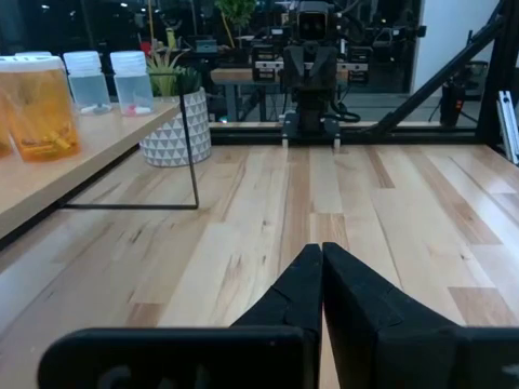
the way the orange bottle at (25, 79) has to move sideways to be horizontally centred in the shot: right.
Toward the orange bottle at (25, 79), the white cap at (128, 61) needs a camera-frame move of 0.005 metres to the left, 0.064 metres down and 0.132 metres back.
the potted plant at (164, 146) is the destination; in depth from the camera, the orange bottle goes farther
